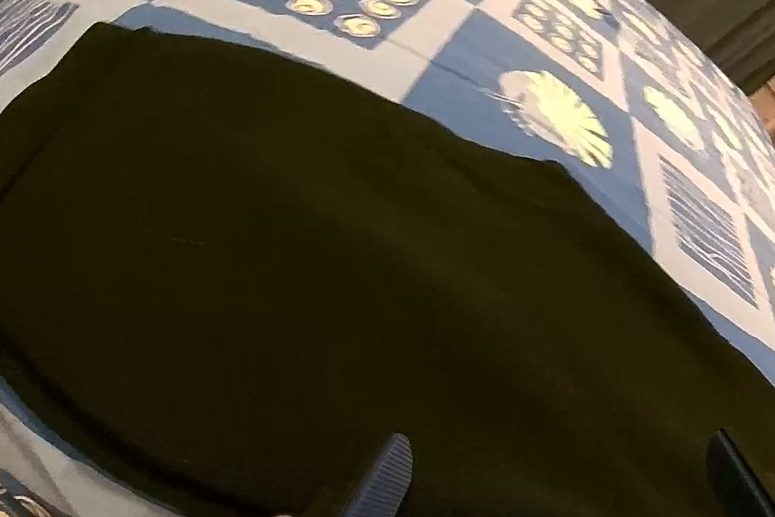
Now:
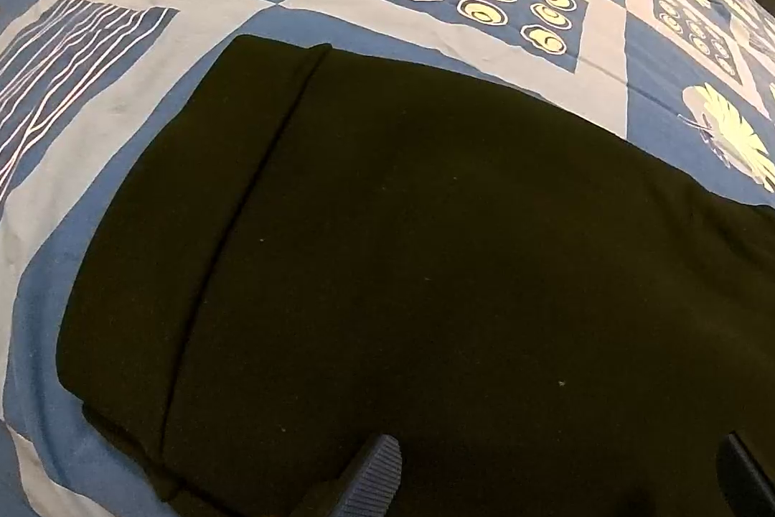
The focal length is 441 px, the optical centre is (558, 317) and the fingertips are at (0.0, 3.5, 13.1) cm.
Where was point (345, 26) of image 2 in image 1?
[188, 18]
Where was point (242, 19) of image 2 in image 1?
[117, 14]
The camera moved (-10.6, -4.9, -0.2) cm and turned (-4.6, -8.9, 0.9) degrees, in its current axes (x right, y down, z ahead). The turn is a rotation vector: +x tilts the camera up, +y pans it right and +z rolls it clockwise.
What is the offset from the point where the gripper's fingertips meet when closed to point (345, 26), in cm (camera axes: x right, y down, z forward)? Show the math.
In image 1: (188, 18)
Lens distortion: too large to triangulate
Depth by eye ≈ 17.7 cm
Right of the camera ≈ -11.4 cm
Down from the camera ≈ -15.6 cm
Offset = (right, down, depth) − fingertips = (-11.4, -15.6, 17.7) − (0.0, 3.5, 13.1) = (-11.4, -19.1, 4.6) cm
Is that point where the fingertips would close? no
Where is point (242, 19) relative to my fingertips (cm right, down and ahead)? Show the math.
In image 1: (117, 14)
Lens distortion: too large to triangulate
Depth by eye ≈ 14.3 cm
Right of the camera ≈ -16.4 cm
Down from the camera ≈ -15.5 cm
Offset = (right, down, depth) − fingertips = (-16.4, -15.5, 14.3) − (0.0, 3.5, 13.1) = (-16.4, -19.0, 1.2) cm
Is that point where the fingertips would close? no
